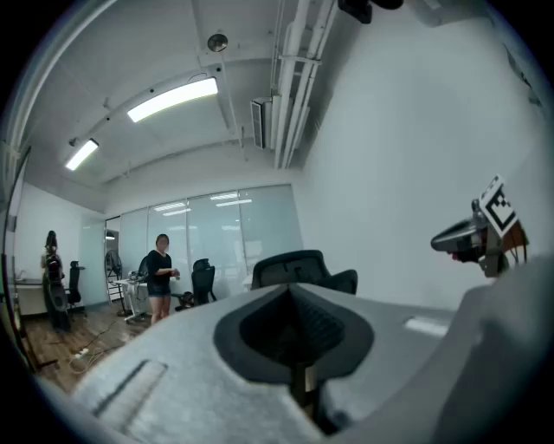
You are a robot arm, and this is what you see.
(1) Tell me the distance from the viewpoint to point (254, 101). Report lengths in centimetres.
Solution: ~134 cm
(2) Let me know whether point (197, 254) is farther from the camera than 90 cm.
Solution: yes
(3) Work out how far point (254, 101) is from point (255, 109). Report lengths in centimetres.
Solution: ~12 cm
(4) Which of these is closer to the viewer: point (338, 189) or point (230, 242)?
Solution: point (338, 189)
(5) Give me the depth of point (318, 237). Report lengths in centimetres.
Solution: ~233 cm
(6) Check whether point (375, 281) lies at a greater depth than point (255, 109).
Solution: no
